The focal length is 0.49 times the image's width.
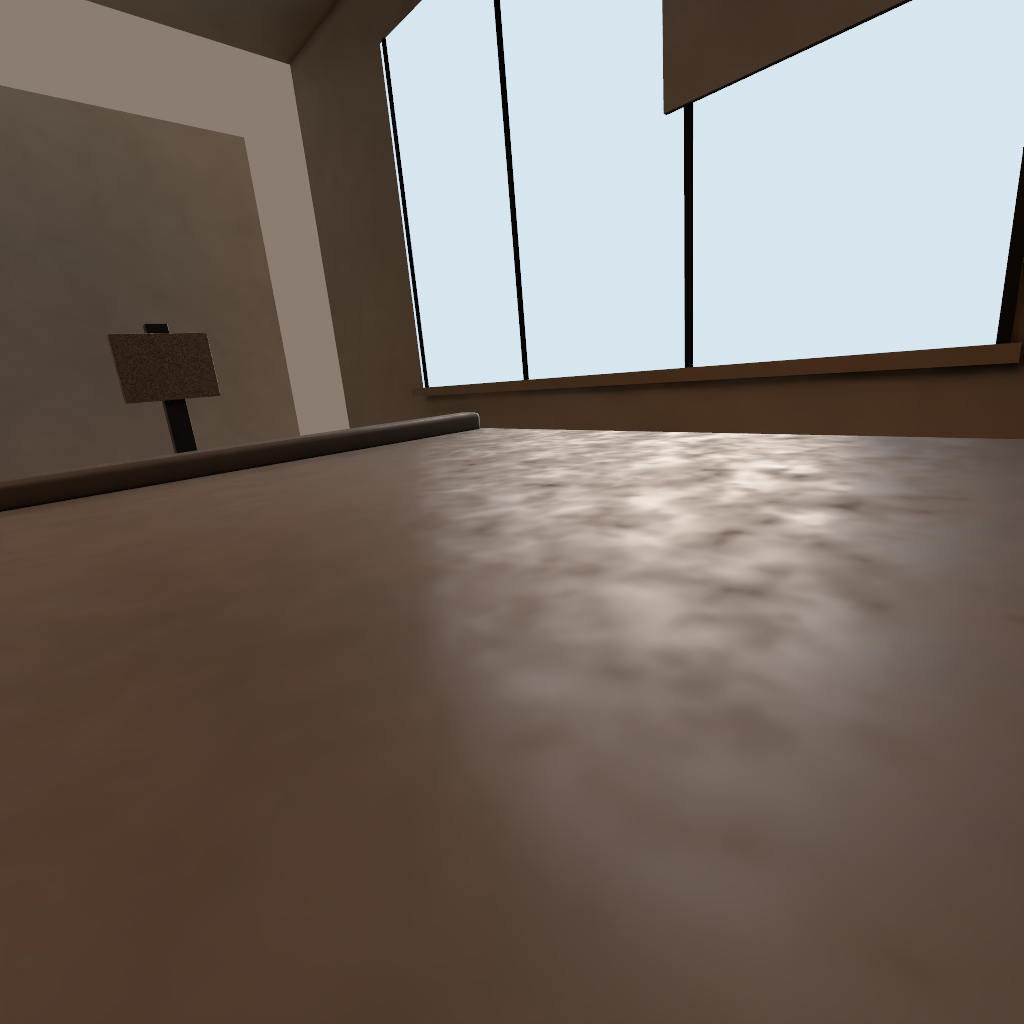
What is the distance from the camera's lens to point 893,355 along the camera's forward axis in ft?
5.092

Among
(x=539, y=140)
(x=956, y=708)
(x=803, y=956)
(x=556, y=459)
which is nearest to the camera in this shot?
(x=803, y=956)

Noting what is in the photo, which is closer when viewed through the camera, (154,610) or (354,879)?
(354,879)

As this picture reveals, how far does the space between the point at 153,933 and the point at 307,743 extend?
58 millimetres

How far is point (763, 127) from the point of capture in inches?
67.21

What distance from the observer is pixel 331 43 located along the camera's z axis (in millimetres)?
3324

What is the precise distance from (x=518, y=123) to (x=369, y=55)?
1.426 m

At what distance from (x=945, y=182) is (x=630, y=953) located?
201.9cm

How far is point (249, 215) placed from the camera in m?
4.940

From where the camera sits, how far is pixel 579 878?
4.43 inches

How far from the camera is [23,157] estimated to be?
3.885 m

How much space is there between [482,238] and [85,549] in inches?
108.18

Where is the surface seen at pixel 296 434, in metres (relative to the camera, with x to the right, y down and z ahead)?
(-2.260, -0.813, 5.496)

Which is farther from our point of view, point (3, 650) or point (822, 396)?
point (822, 396)

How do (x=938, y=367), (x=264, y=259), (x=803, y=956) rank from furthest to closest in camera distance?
1. (x=264, y=259)
2. (x=938, y=367)
3. (x=803, y=956)

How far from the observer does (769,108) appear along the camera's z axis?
66.25 inches

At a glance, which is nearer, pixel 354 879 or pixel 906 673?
pixel 354 879

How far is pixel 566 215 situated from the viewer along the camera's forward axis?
2.332m

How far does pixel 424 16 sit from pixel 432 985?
12.108 ft

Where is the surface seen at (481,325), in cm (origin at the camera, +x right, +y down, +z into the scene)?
(-16.9, -103.2, 290.1)

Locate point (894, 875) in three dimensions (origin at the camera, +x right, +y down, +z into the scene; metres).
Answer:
(0.078, 0.074, 0.107)

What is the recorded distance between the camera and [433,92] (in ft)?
9.018

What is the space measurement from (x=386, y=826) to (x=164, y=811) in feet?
0.209
